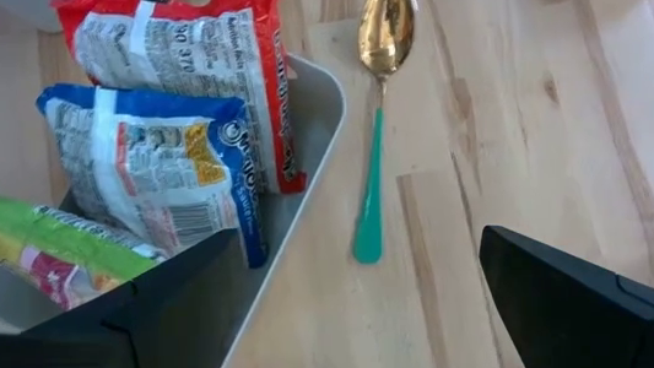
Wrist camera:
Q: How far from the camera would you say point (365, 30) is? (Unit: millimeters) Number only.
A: 286
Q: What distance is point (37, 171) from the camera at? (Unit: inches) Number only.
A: 11.8
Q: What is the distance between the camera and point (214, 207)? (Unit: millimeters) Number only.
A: 218
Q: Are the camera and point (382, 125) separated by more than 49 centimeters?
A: no
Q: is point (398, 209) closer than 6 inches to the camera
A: no
